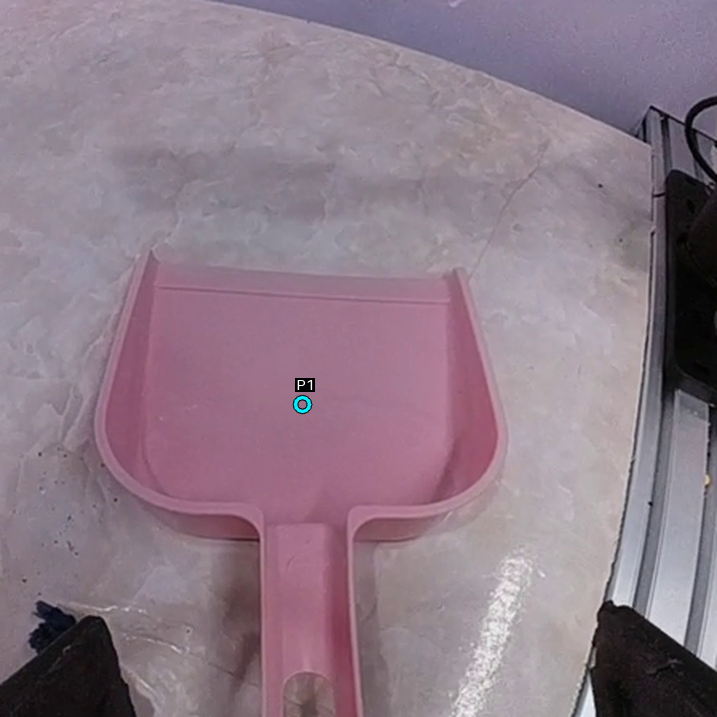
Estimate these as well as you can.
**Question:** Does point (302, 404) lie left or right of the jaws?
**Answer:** left

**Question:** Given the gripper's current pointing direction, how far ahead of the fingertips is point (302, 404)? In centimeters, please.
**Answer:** about 12.6 cm

